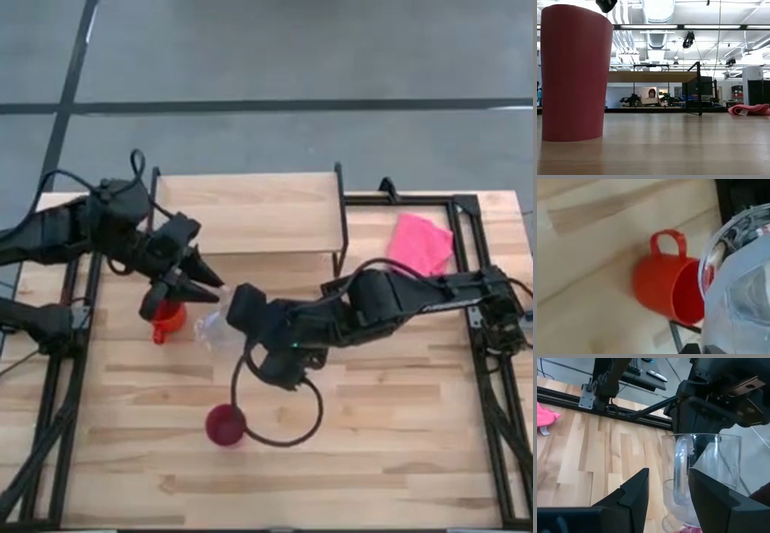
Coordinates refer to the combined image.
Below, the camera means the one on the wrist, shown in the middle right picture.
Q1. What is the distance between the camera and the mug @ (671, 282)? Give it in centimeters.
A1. 39

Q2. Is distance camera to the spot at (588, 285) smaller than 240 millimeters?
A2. No

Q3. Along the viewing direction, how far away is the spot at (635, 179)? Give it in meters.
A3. 0.45

